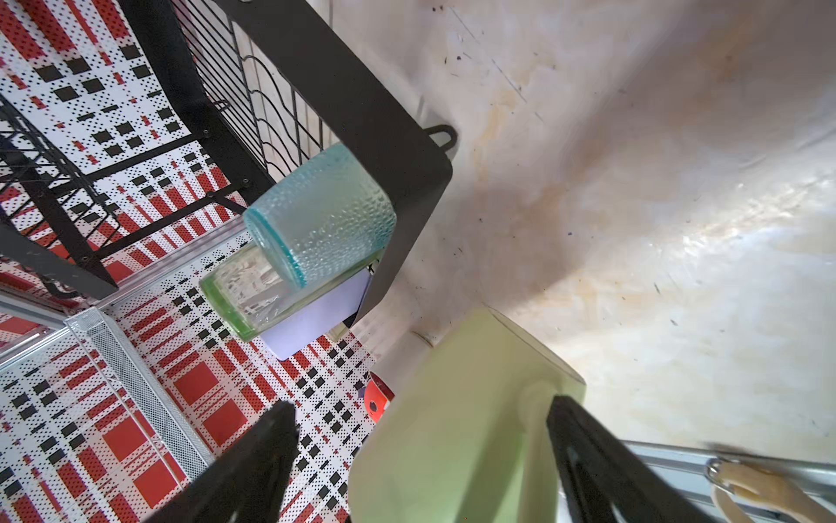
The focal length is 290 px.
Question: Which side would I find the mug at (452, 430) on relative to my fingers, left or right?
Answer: right

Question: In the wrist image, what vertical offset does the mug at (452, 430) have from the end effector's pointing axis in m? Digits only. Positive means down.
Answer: 0.026

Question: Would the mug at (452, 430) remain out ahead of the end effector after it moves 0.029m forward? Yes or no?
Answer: no

